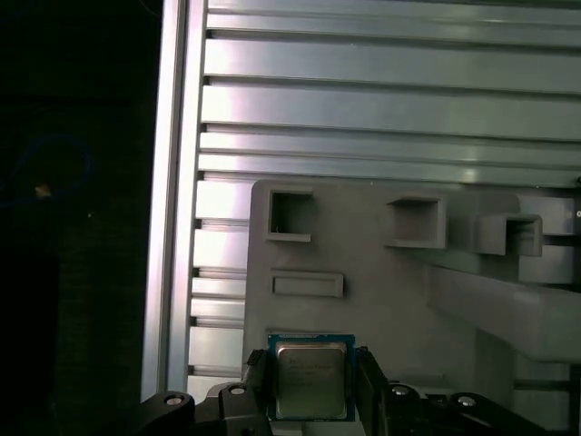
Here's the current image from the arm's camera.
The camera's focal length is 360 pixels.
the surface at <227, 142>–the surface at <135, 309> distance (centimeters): 100.4
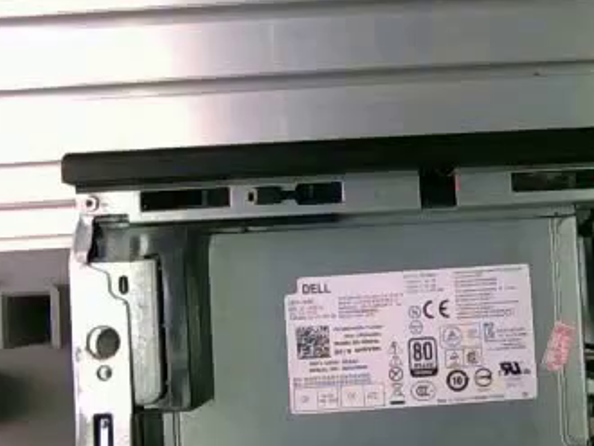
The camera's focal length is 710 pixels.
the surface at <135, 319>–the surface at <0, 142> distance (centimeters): 23.4
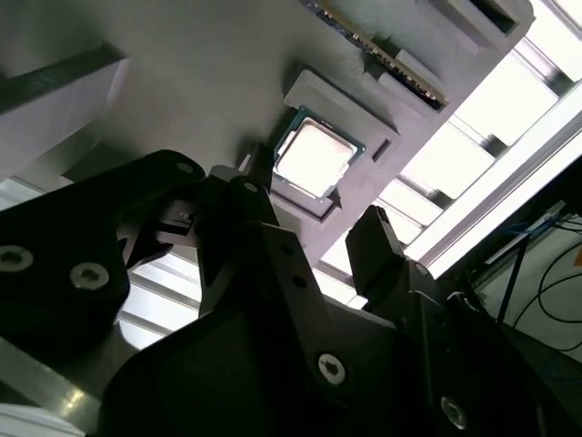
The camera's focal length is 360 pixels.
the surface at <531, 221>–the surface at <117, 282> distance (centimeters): 114.5
